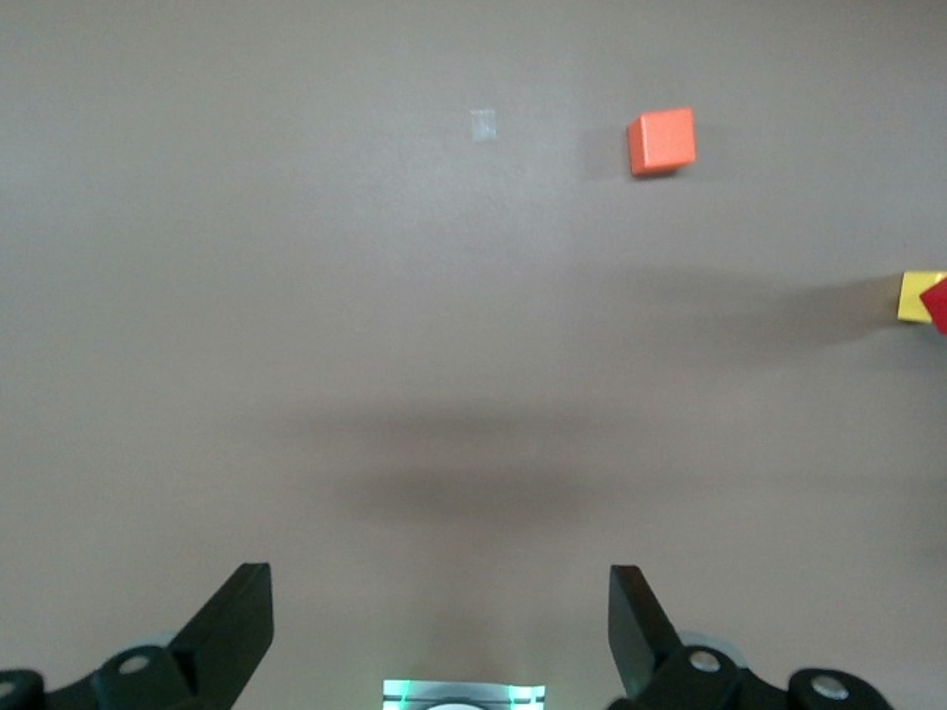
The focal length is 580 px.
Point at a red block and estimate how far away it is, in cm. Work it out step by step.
Pixel: (662, 144)
Edge pixels: (630, 146), (694, 137)
Size in pixels = √((694 − 630)² + (146 − 137)²) = 65 px
Actual size ≈ 6.0 cm
Distance = focal length × actual size / size in pixels = 580 × 6.0 / 65 = 53.5 cm
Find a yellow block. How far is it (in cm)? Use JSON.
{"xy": [915, 281], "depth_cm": 59.9}
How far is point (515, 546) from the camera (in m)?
0.66
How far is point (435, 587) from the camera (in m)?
0.67
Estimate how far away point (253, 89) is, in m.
0.57
